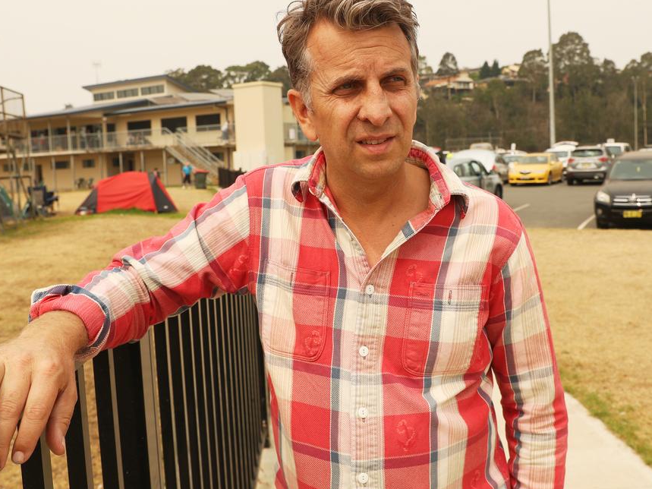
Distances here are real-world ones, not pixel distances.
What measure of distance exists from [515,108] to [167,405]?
255ft

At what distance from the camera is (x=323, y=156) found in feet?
5.87

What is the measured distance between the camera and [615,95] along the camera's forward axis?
73.4 meters

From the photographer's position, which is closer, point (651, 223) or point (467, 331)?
point (467, 331)

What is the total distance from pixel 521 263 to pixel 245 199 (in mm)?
706

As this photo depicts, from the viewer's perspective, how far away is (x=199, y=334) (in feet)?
7.69

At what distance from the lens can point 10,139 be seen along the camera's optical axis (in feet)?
65.3

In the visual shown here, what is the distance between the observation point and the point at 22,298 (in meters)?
9.87

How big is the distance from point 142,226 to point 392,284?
57.4 feet

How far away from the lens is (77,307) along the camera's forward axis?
1470mm

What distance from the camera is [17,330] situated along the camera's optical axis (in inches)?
313

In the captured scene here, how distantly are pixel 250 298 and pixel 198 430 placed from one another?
5.79 feet

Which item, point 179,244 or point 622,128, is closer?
point 179,244

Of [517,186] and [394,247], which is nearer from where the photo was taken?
[394,247]

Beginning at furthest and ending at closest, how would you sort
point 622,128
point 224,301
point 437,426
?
1. point 622,128
2. point 224,301
3. point 437,426

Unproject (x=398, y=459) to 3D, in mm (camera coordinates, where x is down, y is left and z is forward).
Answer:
(478, -163, 1554)

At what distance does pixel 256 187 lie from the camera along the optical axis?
1808 mm

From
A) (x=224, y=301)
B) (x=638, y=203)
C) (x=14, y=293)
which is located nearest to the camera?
(x=224, y=301)

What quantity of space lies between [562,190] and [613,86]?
193 feet

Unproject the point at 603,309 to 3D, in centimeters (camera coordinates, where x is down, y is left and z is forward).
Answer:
(74, -315, 786)

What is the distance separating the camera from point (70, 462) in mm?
1347

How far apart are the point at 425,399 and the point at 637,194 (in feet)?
47.7

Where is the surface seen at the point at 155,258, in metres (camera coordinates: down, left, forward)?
(0.04, 0.43, 1.75)
